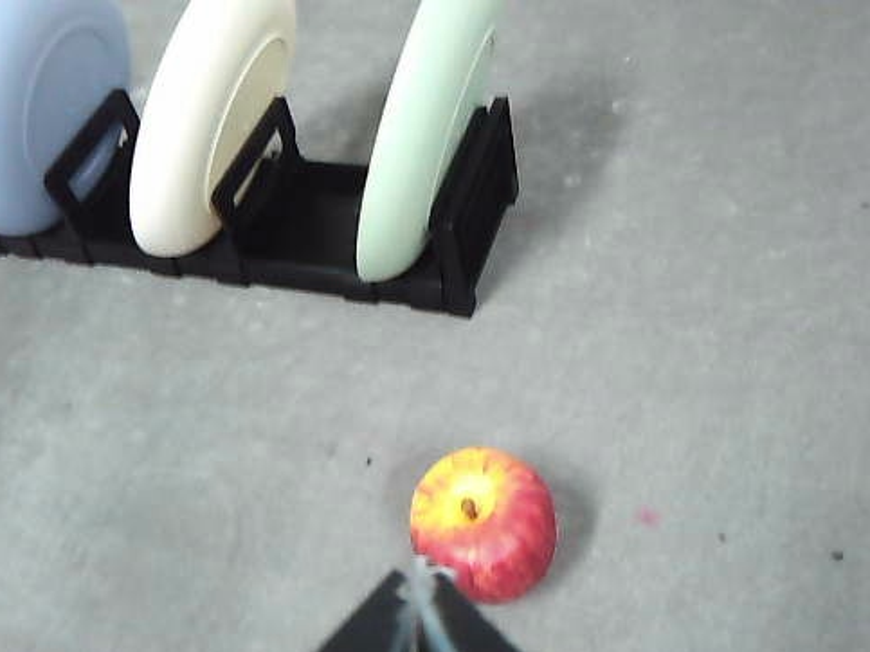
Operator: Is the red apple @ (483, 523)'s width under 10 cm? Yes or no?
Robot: yes
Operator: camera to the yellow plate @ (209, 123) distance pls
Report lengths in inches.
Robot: 17.6
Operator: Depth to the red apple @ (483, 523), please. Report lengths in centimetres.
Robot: 37.2
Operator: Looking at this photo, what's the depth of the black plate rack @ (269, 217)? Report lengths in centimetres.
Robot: 58.9
